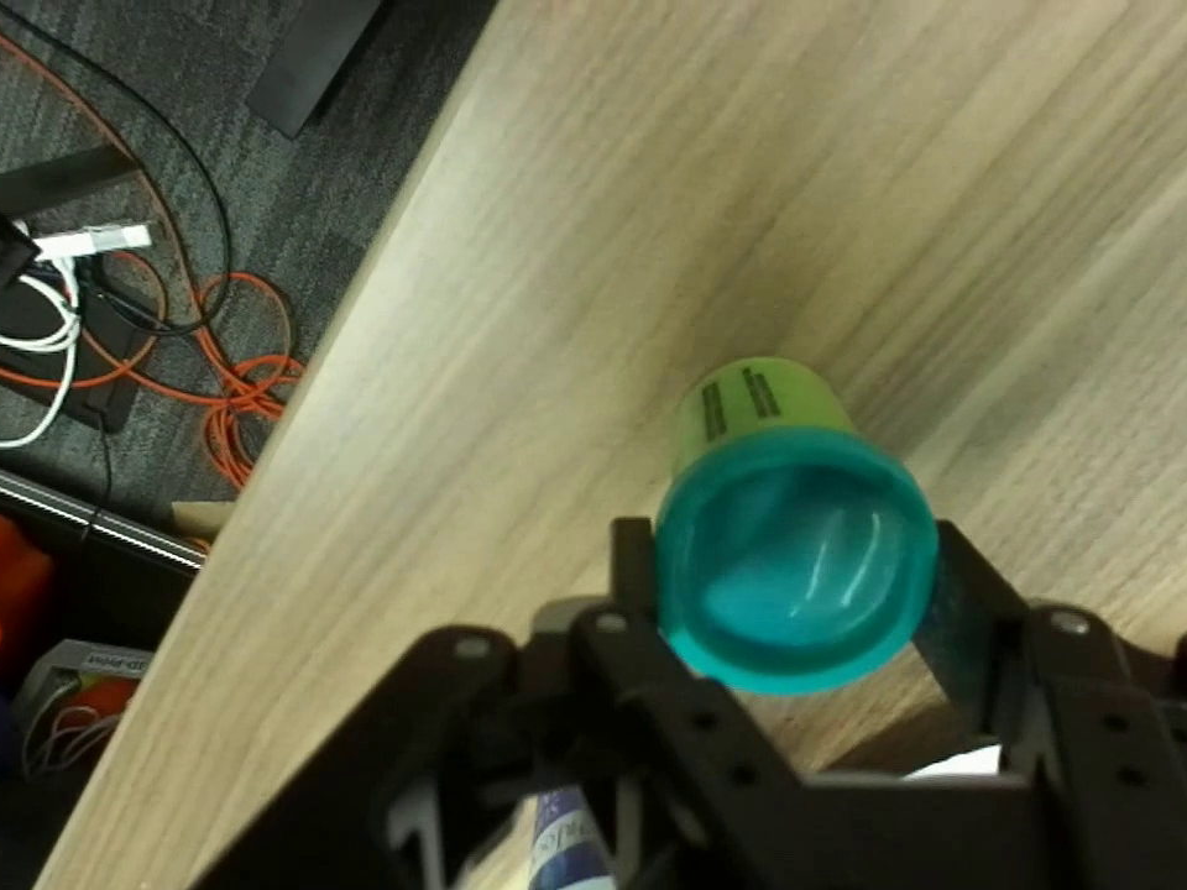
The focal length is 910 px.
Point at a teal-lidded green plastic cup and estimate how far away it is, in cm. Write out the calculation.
Location: (796, 533)
Opposite edges: (662, 504), (936, 560)
Span in pixels = √((936 - 662)² + (560 - 504)²) = 280 px
Real span ≈ 4.7 cm
Distance from the camera = focal length · real span / span in pixels = 910 · 4.7 / 280 = 15.3 cm
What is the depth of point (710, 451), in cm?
15.1
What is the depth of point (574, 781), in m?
0.12
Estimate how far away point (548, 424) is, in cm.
20.3
